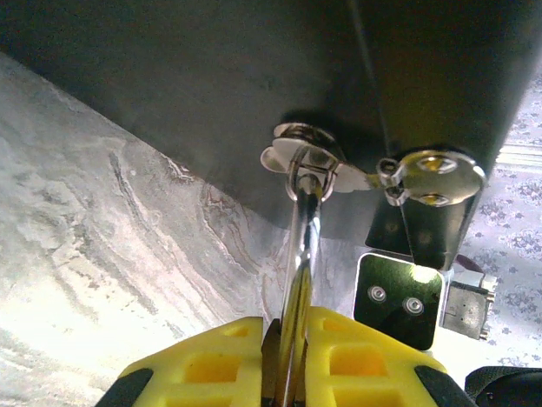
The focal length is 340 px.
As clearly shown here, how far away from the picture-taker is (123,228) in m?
0.10

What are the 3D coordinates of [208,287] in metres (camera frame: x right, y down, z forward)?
(-0.025, 0.034, 0.139)

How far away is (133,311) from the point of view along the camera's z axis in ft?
0.35

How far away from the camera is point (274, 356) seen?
73 millimetres

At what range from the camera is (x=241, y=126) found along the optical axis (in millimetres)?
79

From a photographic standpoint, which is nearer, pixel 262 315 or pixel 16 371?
pixel 16 371

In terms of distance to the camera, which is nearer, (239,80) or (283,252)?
(239,80)

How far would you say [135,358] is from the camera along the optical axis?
4.33 inches

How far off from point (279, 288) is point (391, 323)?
6.4cm

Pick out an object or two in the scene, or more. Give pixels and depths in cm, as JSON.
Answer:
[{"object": "metal hasp", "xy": [301, 153], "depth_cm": 7.7}]

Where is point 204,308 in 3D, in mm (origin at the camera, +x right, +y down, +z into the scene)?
(-27, 43, 139)

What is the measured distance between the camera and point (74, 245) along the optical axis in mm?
85

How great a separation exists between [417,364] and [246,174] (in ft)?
0.23

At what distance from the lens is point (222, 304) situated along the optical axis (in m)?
0.15

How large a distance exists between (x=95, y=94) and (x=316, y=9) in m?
0.06

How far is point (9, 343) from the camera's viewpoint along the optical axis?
7.6 cm

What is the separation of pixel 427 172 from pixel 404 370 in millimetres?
38
